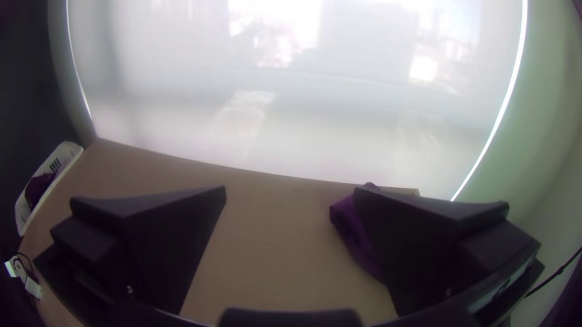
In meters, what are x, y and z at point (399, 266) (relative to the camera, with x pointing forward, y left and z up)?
(0.060, -0.041, -0.048)

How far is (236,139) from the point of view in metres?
0.64

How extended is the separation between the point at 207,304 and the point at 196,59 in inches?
23.15

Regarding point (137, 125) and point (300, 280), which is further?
point (137, 125)

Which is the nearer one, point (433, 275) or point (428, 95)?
point (433, 275)

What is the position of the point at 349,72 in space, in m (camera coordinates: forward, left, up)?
(0.464, -0.137, 0.158)

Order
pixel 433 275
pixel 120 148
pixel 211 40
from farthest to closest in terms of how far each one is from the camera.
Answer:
pixel 120 148 > pixel 211 40 > pixel 433 275

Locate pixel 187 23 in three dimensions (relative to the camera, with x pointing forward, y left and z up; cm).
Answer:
(45.3, 28.4, 31.6)

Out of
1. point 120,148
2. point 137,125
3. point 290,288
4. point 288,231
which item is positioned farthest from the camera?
point 137,125

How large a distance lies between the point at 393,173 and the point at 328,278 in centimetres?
42.0

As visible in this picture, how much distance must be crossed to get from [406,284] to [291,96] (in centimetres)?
50.3

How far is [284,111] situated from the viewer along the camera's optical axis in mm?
555

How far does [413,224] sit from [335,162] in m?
0.57

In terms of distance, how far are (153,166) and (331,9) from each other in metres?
0.63

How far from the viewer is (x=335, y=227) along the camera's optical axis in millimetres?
392

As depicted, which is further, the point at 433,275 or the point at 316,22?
the point at 316,22

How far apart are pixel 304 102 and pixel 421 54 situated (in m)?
0.32

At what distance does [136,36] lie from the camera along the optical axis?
48.6 centimetres

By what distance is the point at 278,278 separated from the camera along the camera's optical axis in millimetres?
304

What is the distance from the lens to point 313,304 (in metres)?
0.26

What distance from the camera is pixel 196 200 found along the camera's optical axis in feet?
0.24

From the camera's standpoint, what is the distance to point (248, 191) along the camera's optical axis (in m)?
0.47

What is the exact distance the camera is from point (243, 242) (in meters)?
0.36
